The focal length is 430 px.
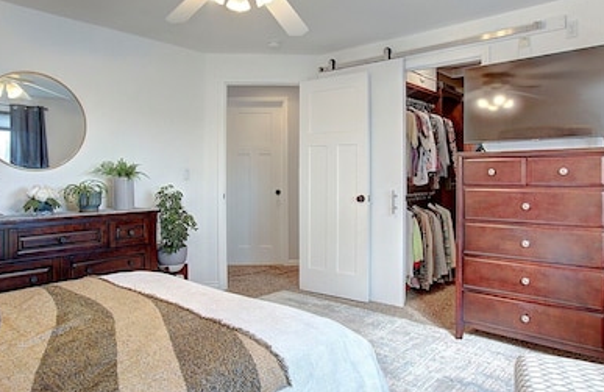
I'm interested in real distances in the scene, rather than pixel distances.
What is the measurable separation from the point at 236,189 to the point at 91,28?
288 cm

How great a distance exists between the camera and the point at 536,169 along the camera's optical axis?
2.68 m

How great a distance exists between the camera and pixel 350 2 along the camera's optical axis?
303cm

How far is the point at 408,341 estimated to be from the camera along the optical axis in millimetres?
3009

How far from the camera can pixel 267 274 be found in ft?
17.3

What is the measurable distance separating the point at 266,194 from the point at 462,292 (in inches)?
136

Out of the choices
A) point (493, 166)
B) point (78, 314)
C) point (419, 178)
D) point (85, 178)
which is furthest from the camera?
point (419, 178)

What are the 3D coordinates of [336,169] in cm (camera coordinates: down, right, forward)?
(-25, 33, 415)

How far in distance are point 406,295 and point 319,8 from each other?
2.70 m

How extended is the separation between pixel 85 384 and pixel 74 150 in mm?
2789

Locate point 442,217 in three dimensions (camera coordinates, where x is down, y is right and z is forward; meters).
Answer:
(0.23, 1.45, 4.43)

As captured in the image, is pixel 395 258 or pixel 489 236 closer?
pixel 489 236

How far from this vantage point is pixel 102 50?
3626 millimetres

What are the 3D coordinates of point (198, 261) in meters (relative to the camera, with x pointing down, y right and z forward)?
(0.65, -1.01, 4.33)

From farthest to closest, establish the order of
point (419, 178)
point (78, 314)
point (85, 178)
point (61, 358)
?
point (419, 178), point (85, 178), point (78, 314), point (61, 358)

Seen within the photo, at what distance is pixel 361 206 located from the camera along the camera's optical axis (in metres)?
4.00

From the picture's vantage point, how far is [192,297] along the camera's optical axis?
191 cm

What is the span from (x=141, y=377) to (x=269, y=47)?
140 inches

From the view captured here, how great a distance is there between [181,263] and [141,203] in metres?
0.65

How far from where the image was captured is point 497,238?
2.85 metres

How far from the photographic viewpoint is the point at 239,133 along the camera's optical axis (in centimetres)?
598

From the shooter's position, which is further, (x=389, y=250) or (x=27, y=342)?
(x=389, y=250)

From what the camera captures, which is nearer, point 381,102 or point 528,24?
point 528,24
